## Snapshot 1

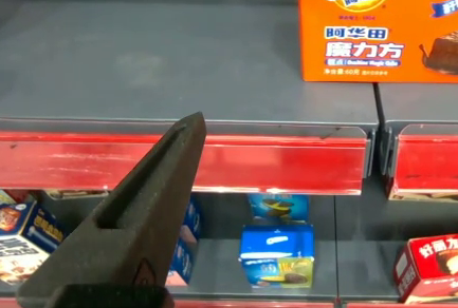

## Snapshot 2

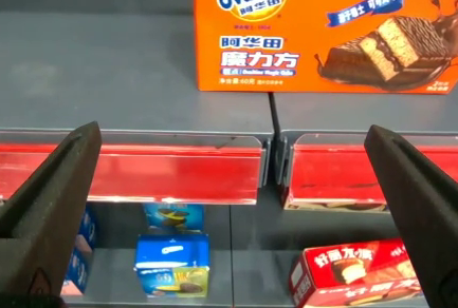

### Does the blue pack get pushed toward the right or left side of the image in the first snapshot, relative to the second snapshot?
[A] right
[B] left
A

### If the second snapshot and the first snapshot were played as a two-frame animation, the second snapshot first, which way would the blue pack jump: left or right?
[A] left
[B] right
B

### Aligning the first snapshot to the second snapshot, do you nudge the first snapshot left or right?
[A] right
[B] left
B

